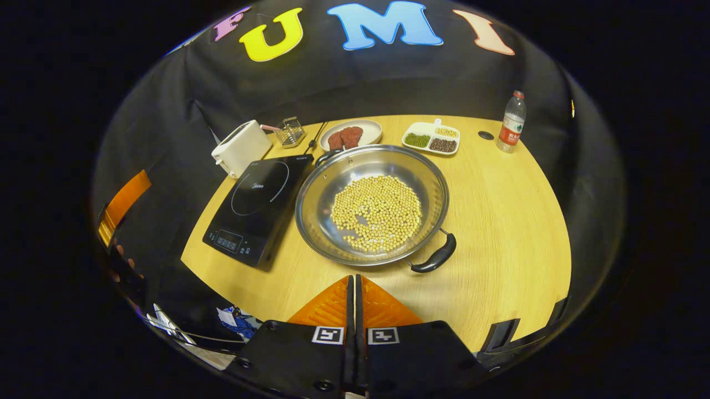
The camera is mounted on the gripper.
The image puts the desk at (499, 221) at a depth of 26.5 cm.
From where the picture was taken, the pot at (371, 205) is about 35.0 cm away.
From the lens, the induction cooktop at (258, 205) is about 38.2 cm away.
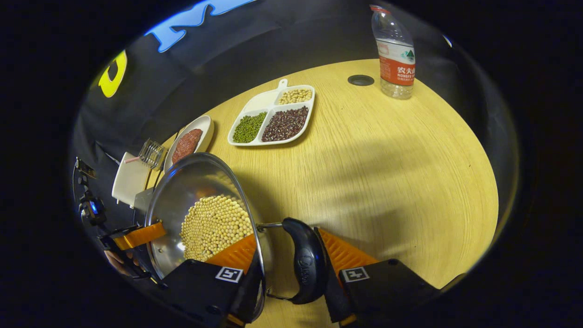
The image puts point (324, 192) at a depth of 16.0 cm.
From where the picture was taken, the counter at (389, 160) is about 14.8 cm away.
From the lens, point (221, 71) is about 33.4 cm away.
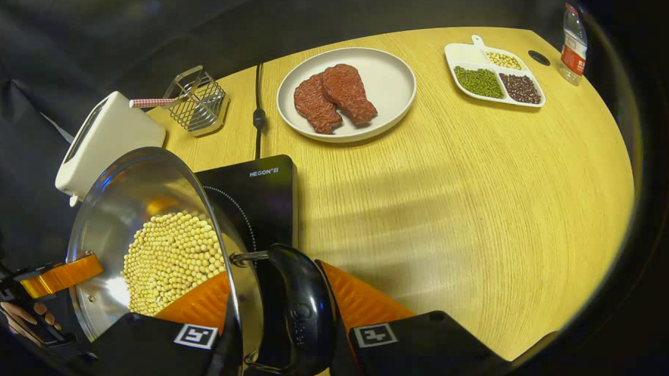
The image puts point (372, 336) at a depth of 6.8 cm.
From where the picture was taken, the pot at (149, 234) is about 18.1 cm away.
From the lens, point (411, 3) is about 32.9 cm away.
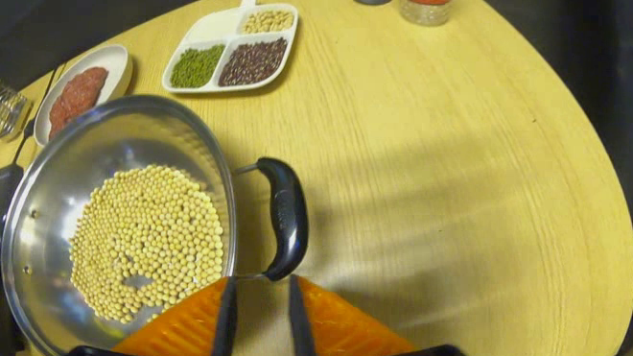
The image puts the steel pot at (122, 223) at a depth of 24.9 cm.
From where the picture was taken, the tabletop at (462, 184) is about 21.9 cm away.
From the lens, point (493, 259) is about 19.1 cm away.
